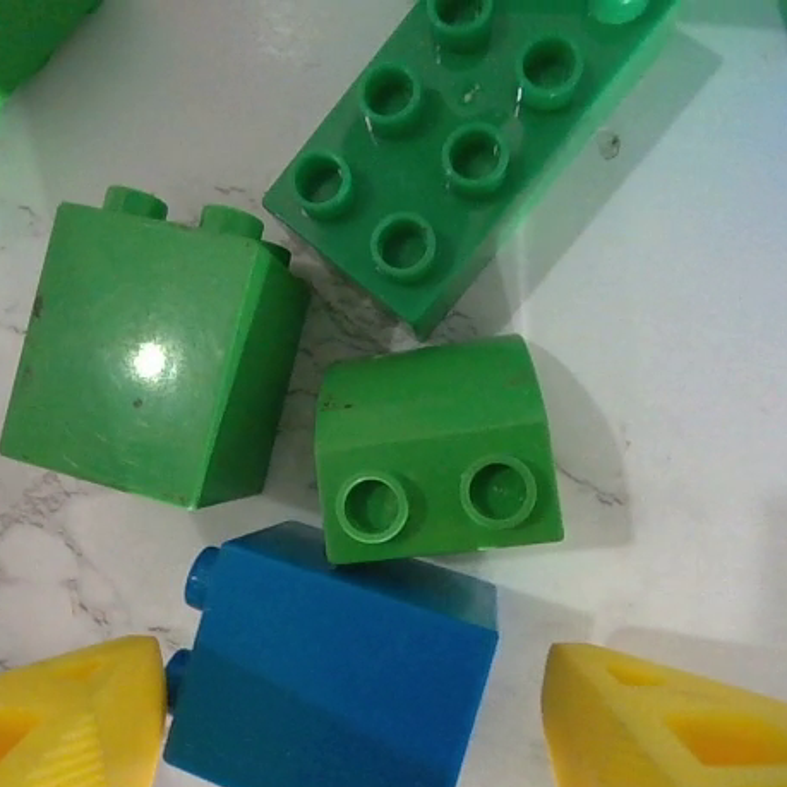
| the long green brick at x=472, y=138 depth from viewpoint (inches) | 3.8 |
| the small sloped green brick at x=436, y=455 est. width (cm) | 3.1 |
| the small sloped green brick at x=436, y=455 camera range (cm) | 8.8 |
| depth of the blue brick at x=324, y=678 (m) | 0.087 |
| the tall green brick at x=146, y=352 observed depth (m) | 0.094 |
